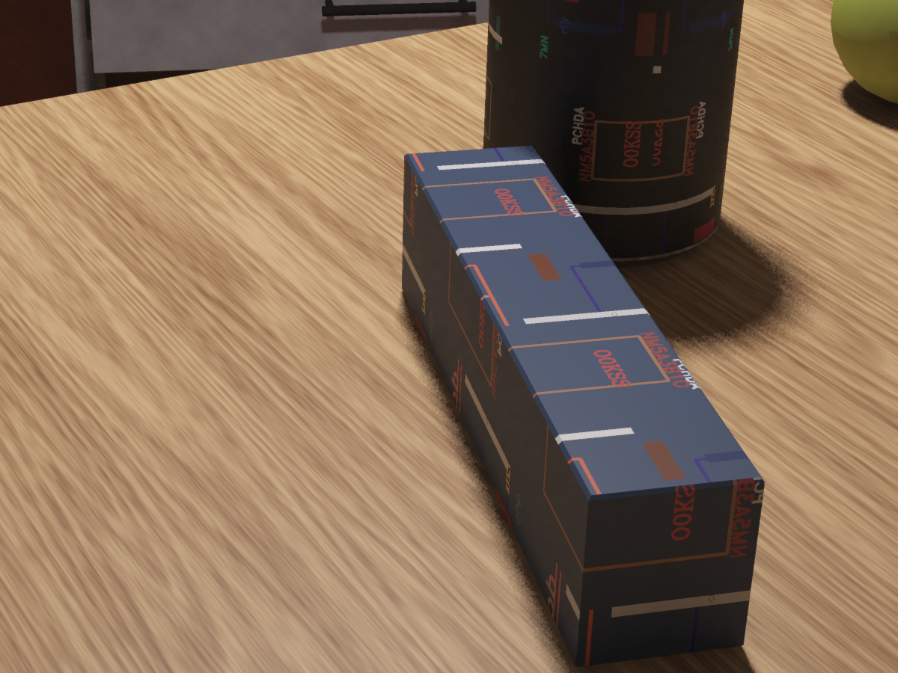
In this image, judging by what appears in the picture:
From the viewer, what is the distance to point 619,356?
418 mm

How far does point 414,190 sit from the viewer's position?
1.660ft

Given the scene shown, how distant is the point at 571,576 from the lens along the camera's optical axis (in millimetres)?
385

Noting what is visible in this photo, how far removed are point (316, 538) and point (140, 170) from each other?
0.707 feet

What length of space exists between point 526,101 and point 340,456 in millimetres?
133

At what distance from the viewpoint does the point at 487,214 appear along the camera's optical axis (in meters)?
0.481

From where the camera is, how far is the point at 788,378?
0.498 m

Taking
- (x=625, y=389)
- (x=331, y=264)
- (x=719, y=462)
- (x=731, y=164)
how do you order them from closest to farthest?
(x=719, y=462) → (x=625, y=389) → (x=331, y=264) → (x=731, y=164)

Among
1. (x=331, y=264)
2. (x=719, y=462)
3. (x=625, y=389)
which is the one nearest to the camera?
(x=719, y=462)

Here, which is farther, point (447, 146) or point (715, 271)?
point (447, 146)

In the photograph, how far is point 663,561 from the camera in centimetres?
37.9

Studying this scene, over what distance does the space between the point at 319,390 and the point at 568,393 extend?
101mm

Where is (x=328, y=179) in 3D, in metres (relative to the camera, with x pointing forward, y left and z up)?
(0.602, 0.039, 0.051)

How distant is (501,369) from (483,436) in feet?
0.092

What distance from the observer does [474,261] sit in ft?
1.500

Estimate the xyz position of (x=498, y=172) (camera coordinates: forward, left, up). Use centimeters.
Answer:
(50.5, -1.3, 4.4)

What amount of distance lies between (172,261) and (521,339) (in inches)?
6.30

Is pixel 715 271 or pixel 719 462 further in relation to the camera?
pixel 715 271

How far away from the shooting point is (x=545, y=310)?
17.15 inches

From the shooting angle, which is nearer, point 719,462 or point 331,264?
point 719,462

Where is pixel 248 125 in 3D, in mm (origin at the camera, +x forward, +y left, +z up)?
(640, 69, 72)

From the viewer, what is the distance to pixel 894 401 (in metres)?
0.489

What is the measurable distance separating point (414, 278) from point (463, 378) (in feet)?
0.187
